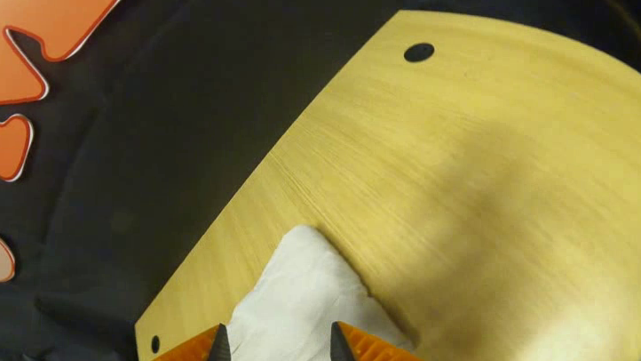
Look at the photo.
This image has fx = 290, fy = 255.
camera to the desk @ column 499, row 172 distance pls About 25.7 cm
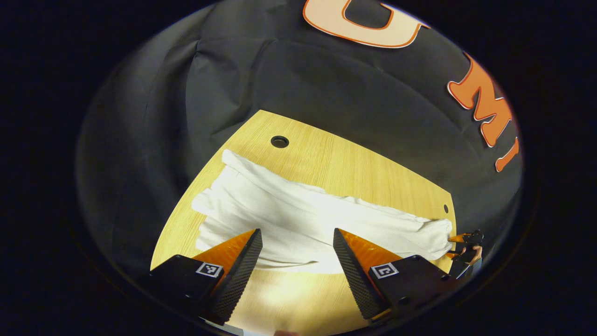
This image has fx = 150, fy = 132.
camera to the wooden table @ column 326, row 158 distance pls About 44.2 cm
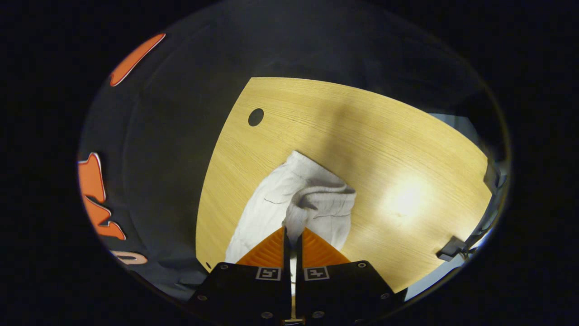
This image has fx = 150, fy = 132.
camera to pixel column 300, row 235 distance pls About 12.0 cm
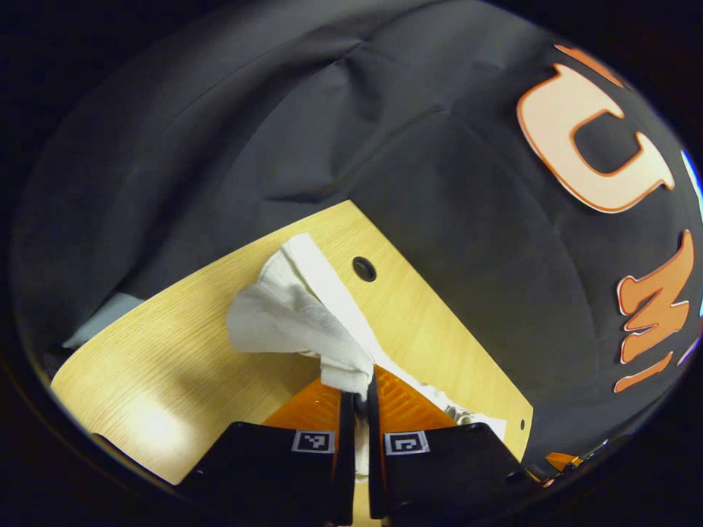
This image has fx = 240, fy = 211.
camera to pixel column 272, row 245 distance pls About 33.5 cm
